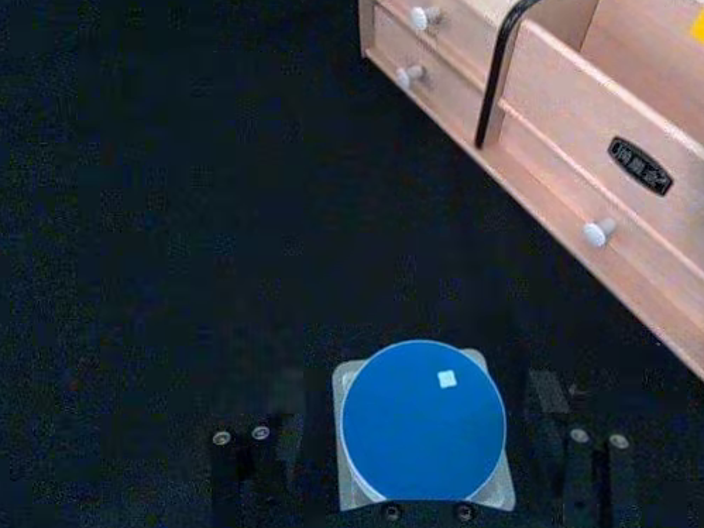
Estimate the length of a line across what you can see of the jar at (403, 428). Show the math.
True size ≈ 5.6 cm
Endpoints: (334, 433), (507, 423)
Size in the image = √((507 - 334)² + (433 - 423)²) = 173 px
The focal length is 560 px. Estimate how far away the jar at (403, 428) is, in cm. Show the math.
Depth = focal length × true size / size in the image = 560 × 5.6 / 173 = 18.1 cm
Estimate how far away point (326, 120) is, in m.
0.33
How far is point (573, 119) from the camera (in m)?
0.24
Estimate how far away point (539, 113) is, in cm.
26.1
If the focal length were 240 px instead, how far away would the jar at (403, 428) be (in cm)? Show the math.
Depth = focal length × true size / size in the image = 240 × 5.6 / 173 = 7.8 cm
